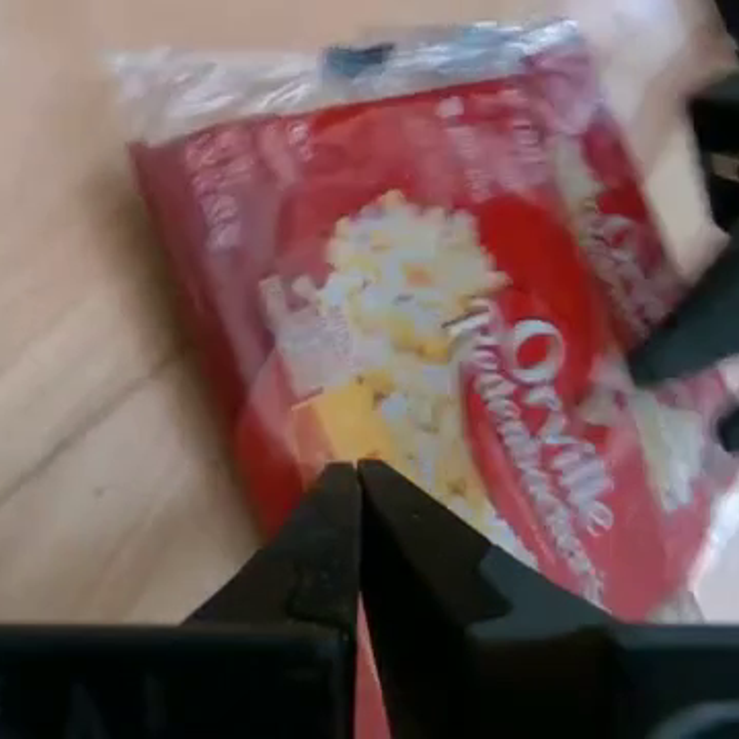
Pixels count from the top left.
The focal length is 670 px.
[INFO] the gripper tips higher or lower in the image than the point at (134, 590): higher
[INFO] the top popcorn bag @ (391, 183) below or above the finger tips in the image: above
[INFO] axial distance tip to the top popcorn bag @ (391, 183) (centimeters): 3.6
